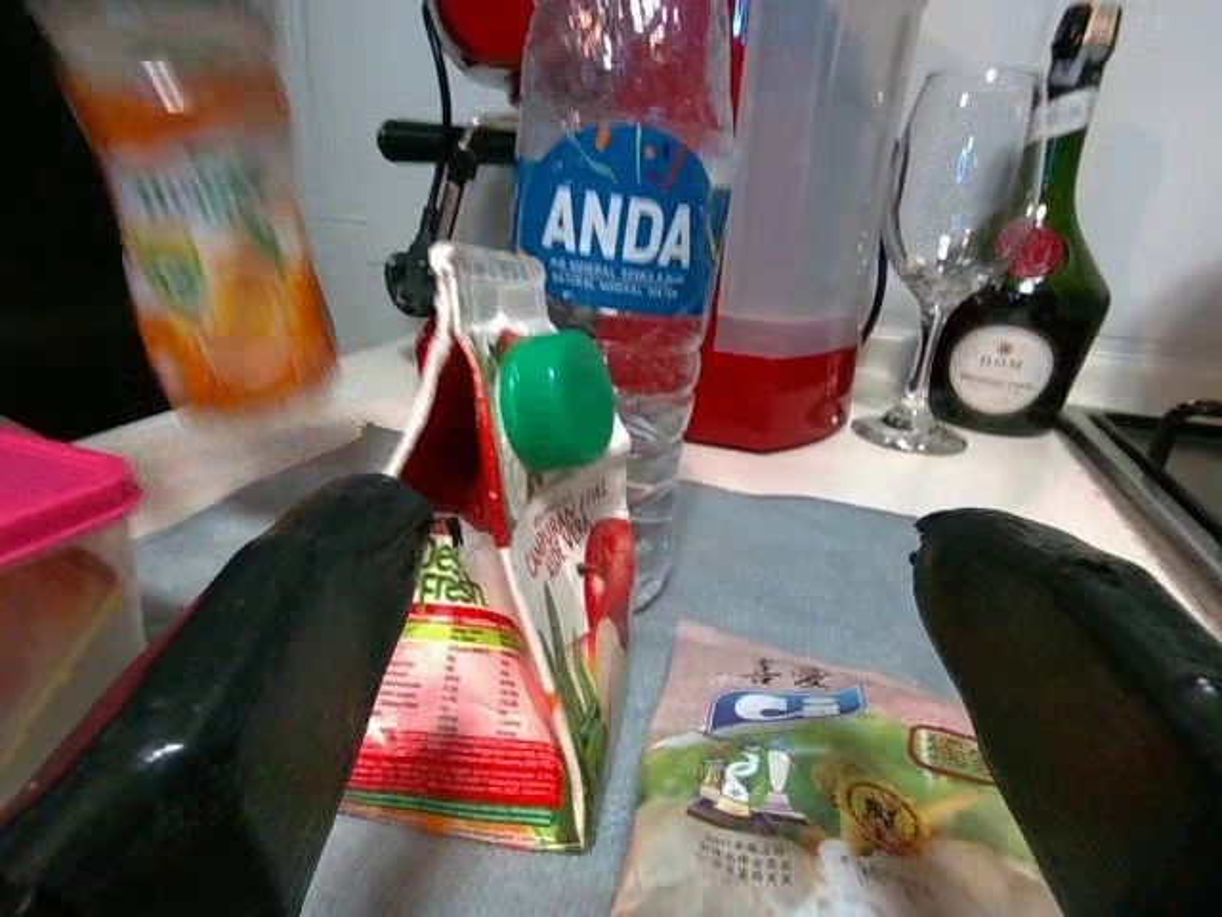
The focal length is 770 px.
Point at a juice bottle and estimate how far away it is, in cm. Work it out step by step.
Position in the image: (172, 86)
Endpoints: (119, 215), (290, 158)
Span in the image = √((290 - 119)² + (215 - 158)²) = 180 px
Actual span ≈ 4.5 cm
Depth = focal length · actual span / span in the image = 770 · 4.5 / 180 = 19.2 cm
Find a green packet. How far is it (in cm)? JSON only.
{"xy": [812, 788], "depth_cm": 14.3}
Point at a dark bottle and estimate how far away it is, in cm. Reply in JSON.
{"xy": [1016, 342], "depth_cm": 44.4}
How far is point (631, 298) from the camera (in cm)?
19.8
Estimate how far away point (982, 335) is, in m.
0.45
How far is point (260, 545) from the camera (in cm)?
7.2
